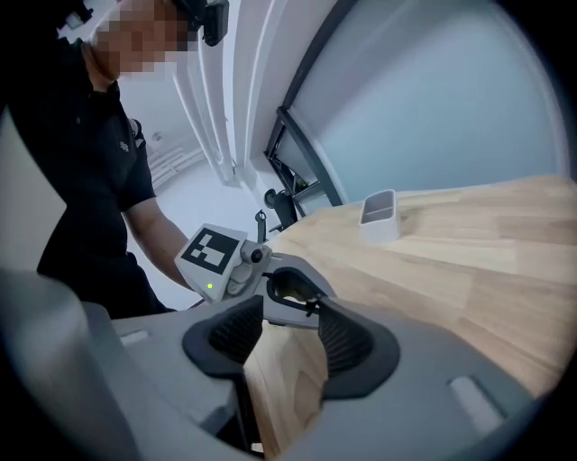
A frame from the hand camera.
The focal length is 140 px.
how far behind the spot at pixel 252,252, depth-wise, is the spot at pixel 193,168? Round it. Something like 2.3 metres.
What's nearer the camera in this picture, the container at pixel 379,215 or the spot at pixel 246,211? That's the container at pixel 379,215.
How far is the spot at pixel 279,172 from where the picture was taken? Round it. Estimated at 2.2 metres.
